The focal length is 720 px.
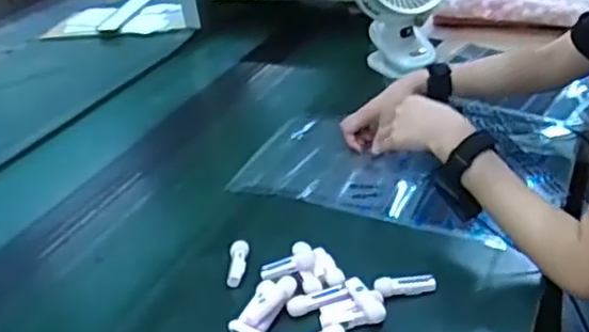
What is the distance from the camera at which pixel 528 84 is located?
1.039m

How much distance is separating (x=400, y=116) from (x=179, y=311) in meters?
0.325

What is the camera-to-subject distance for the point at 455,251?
2.691 ft

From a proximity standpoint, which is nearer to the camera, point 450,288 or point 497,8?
point 450,288

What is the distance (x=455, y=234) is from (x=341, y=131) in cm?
27.4

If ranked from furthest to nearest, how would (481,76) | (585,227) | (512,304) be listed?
1. (481,76)
2. (512,304)
3. (585,227)

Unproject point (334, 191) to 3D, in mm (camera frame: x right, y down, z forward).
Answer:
(53, 33, 936)

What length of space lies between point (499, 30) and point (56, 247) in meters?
0.865

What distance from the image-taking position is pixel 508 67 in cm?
104.7

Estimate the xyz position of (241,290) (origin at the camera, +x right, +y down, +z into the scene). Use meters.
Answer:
(-0.056, 0.135, 0.781)

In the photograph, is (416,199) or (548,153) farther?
(548,153)

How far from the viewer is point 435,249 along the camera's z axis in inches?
32.65

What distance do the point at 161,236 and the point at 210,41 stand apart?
0.694 meters

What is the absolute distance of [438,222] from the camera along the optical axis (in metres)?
0.843

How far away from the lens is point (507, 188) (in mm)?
737

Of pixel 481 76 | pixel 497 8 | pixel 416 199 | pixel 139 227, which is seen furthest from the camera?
pixel 497 8

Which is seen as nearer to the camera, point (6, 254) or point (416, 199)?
point (416, 199)

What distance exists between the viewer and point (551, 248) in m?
0.689

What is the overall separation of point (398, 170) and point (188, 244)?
0.967 ft

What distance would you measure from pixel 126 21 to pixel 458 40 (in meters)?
0.738

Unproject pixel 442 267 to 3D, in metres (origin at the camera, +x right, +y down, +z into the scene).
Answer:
(0.170, 0.116, 0.812)

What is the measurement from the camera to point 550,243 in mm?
691

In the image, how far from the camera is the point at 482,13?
1.312 m
